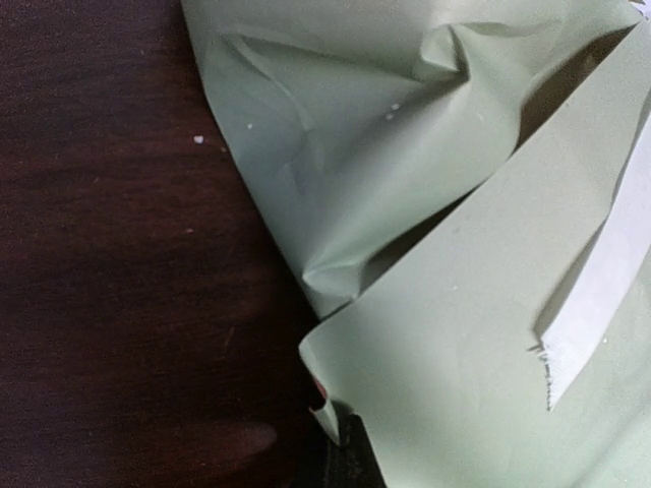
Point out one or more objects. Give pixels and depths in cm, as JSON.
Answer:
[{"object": "paper", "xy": [458, 334], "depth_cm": 8.3}]

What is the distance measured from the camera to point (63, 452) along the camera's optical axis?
6.1cm

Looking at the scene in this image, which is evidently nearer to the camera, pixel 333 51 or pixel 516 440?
pixel 333 51

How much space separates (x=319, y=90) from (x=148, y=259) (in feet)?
0.197

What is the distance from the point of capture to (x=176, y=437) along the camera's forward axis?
0.077 metres

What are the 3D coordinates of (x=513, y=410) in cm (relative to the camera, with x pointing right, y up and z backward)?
(5.5, -4.8, -8.9)

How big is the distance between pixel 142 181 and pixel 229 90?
0.111ft

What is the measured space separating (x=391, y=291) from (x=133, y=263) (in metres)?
0.066

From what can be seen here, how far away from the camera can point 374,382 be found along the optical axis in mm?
84

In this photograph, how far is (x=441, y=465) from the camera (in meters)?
0.091

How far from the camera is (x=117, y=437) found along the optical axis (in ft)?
0.228

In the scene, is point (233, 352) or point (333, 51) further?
point (233, 352)

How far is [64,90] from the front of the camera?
73 millimetres

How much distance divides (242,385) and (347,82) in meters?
0.080

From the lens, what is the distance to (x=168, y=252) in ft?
0.274

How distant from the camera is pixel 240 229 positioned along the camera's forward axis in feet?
0.306

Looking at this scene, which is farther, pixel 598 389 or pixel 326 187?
pixel 598 389

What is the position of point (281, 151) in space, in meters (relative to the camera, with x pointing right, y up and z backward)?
(-0.013, 0.025, -0.079)
